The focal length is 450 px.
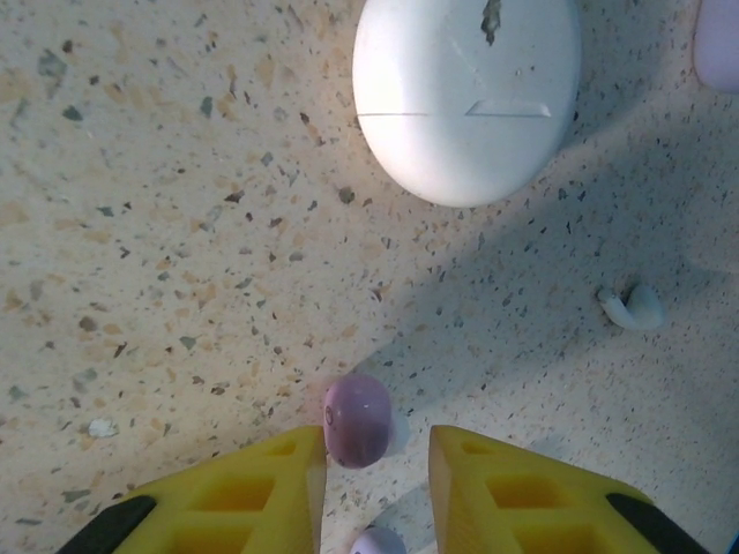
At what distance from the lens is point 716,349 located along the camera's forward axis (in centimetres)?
23.9

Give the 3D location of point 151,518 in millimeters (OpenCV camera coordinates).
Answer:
(-29, 31, 59)

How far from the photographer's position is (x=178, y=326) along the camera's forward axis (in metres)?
0.082

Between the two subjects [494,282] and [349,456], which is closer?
[349,456]

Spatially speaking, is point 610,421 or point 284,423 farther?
point 610,421

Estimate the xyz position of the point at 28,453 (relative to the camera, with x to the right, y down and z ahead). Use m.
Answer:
(-0.057, 0.029, 0.075)

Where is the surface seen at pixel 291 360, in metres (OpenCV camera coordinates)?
(-0.017, 0.017, 0.097)

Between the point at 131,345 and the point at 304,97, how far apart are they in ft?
0.176

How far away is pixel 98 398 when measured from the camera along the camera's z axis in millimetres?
78

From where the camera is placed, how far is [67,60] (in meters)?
0.062

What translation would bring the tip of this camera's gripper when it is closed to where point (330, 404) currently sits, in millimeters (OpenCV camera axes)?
(-10, -7, 9)

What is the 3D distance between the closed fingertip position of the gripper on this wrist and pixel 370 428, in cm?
0.6

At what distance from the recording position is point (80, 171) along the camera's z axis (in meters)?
0.067

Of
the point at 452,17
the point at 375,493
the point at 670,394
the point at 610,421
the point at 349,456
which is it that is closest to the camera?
the point at 452,17

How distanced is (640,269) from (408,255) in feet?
0.364

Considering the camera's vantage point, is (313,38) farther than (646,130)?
No

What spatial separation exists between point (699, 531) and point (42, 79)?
1.496 feet

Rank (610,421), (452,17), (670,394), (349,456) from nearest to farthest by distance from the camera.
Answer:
1. (452,17)
2. (349,456)
3. (610,421)
4. (670,394)

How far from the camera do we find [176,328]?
0.268 ft

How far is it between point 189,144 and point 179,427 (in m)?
0.053

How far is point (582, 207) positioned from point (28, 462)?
5.76 inches

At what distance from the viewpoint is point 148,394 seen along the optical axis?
0.082m

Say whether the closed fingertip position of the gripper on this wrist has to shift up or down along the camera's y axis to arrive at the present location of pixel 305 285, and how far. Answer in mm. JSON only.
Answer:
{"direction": "up", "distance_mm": 34}

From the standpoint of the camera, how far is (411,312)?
11.2cm

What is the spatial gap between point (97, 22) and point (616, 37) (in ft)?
0.408

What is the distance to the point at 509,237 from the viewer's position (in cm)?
12.3

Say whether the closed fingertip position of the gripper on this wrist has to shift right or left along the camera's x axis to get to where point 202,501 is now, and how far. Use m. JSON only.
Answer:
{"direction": "left", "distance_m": 0.027}
